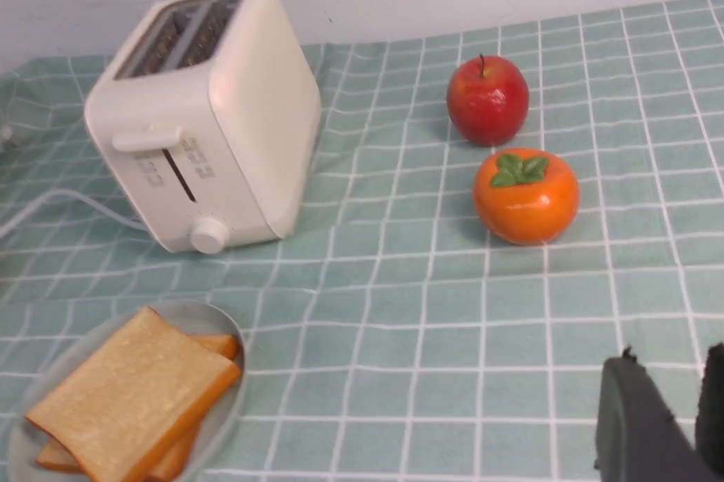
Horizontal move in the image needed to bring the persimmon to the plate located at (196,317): left.
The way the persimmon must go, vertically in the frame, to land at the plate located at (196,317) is down.
